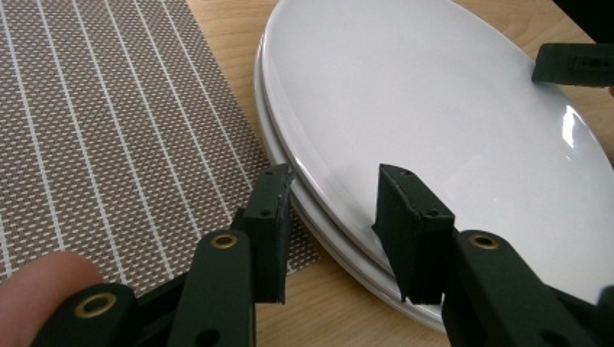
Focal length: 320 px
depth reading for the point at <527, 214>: 171 millimeters
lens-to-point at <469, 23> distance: 214 millimeters
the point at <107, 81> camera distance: 128 millimeters
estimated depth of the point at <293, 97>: 126 millimeters
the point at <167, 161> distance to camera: 121 millimeters
